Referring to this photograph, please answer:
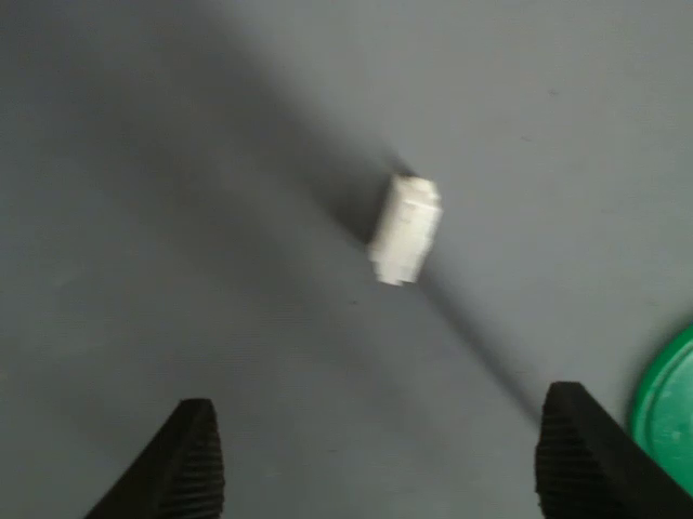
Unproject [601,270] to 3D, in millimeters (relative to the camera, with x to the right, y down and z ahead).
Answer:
(79, 4, 205)

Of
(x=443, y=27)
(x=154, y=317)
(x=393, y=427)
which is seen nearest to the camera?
(x=393, y=427)

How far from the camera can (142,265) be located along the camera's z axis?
7.98 inches

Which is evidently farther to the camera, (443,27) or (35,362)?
(35,362)

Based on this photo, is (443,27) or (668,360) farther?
(668,360)

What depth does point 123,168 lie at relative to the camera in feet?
0.631

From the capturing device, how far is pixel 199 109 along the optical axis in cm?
18.7

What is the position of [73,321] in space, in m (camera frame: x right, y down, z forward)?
(-0.086, 0.020, 0.209)

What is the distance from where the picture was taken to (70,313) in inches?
8.19

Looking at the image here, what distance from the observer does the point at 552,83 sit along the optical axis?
0.610 ft

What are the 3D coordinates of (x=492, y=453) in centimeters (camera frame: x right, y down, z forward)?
(5.0, 6.7, 22.8)

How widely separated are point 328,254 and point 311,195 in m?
0.020

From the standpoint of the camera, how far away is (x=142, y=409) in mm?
221

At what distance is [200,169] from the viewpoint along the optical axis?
0.192m

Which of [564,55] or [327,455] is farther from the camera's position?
[327,455]

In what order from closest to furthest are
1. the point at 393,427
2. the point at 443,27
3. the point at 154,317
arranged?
the point at 393,427, the point at 443,27, the point at 154,317

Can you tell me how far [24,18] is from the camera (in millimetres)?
178

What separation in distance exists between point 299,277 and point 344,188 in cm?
3.2

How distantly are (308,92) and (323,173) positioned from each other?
0.023 m

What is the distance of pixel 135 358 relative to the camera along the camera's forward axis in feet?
0.702

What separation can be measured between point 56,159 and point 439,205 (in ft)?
0.368

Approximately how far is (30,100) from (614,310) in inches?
7.27

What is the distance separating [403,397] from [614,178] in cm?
9.4
